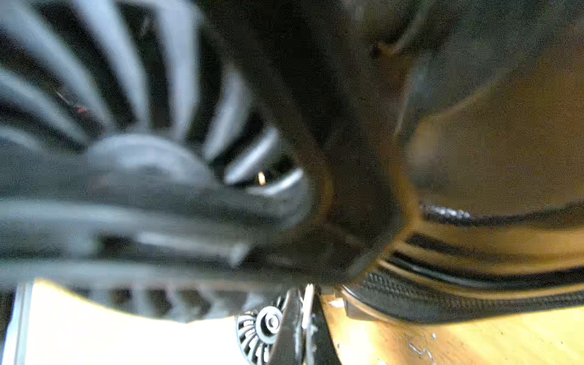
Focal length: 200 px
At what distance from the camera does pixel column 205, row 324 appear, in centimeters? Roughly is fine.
17 centimeters
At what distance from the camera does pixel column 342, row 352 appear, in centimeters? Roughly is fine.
15 centimeters
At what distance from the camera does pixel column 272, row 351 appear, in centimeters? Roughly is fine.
7 centimeters
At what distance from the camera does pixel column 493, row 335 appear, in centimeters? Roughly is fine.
14 centimeters
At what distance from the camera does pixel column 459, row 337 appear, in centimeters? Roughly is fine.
14 centimeters
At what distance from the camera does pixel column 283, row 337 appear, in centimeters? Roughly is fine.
7 centimeters
